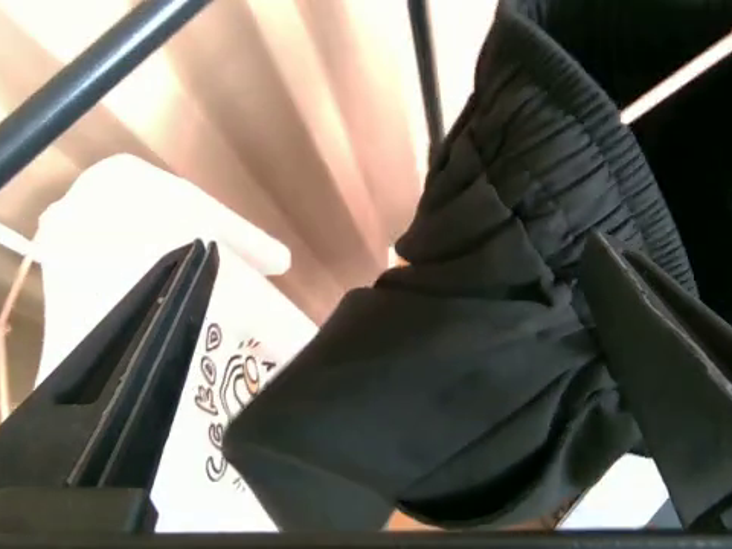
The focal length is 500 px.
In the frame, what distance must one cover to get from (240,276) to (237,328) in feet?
0.225

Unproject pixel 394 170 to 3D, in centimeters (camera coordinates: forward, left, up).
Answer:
(103.3, -5.9, 21.7)

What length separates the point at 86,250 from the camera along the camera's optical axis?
41.0 centimetres

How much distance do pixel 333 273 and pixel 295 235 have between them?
0.620 feet

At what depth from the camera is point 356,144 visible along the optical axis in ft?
2.986

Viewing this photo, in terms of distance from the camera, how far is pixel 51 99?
9.28 inches

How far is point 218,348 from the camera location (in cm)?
57.6

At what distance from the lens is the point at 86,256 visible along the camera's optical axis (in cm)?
40.8

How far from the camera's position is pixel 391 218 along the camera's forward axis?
1133 millimetres

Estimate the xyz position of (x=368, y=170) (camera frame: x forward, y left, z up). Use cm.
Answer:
(97.7, -0.5, 20.6)

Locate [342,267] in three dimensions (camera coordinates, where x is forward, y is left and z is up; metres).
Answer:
(1.118, 0.053, 0.016)

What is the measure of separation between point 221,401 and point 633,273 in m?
0.503

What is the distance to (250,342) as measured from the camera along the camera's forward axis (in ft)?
2.154

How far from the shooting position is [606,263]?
15.8 cm

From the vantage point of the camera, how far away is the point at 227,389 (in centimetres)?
58.3
